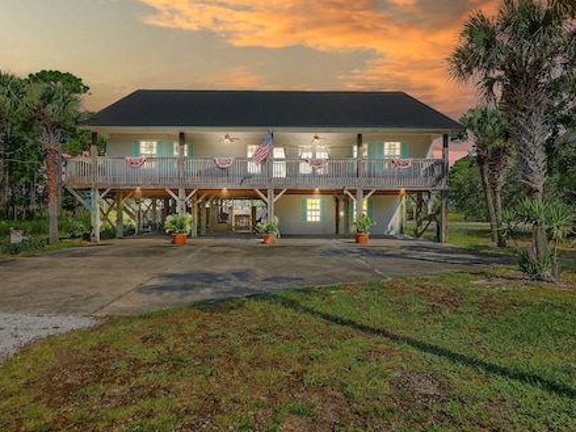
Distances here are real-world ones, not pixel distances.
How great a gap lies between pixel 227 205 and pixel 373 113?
1888 cm

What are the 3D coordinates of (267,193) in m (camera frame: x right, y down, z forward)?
(-1.16, -1.26, 21.52)

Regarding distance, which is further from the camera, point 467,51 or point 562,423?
point 467,51

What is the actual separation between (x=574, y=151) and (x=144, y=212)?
26.1 meters

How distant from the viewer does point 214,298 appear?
7777mm

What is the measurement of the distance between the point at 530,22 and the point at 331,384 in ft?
33.8

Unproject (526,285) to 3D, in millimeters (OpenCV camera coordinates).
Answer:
(5483, 1593, 8603)

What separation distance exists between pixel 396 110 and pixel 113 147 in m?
16.5

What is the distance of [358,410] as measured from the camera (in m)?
3.40

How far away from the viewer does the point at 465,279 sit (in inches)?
373

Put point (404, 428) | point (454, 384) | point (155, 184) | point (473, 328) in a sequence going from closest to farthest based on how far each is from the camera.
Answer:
1. point (404, 428)
2. point (454, 384)
3. point (473, 328)
4. point (155, 184)

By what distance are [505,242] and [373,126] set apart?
8.74 metres

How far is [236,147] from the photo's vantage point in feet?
73.1

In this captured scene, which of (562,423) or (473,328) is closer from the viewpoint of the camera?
(562,423)

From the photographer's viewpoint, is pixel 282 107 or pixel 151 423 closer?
pixel 151 423

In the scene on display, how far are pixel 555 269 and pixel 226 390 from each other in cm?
869

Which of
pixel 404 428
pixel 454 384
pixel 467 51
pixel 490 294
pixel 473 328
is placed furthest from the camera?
pixel 467 51

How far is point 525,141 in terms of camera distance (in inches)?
388

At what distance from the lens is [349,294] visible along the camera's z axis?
787 cm

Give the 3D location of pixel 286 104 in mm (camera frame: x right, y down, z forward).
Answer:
(-61, -6888, 23550)

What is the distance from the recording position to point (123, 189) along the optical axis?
20515mm

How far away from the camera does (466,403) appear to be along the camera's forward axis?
11.4ft

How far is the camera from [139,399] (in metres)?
3.69
